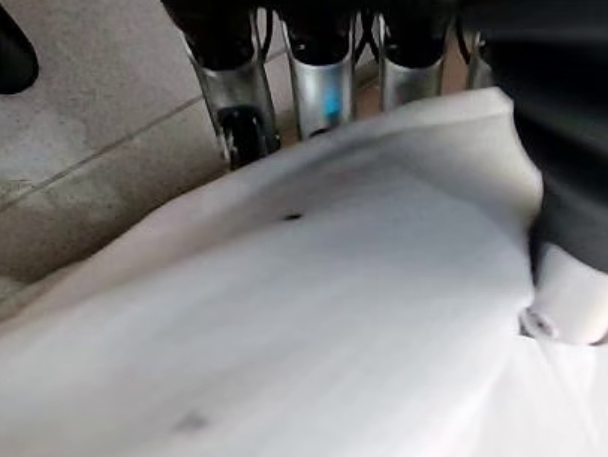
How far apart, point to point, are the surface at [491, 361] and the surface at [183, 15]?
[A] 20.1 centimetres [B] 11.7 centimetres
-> B
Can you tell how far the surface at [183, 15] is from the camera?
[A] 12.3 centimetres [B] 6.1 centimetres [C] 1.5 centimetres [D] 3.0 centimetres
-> A
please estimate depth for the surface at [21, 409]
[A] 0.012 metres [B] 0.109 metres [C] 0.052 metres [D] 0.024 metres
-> B
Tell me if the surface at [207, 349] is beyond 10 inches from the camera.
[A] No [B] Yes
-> A
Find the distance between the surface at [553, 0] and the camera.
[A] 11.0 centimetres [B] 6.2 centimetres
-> B
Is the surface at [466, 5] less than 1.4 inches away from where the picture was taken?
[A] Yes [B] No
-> B
